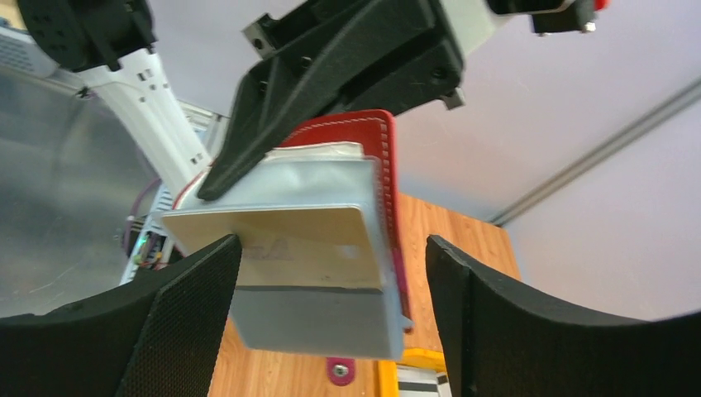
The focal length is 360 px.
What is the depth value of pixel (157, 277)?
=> The camera is 97 mm from pixel (157, 277).
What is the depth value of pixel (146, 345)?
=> The camera is 80 mm from pixel (146, 345).
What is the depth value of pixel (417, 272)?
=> The camera is 760 mm from pixel (417, 272).
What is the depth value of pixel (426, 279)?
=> The camera is 759 mm from pixel (426, 279).
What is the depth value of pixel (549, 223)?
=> The camera is 890 mm from pixel (549, 223).
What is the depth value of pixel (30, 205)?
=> The camera is 491 mm from pixel (30, 205).
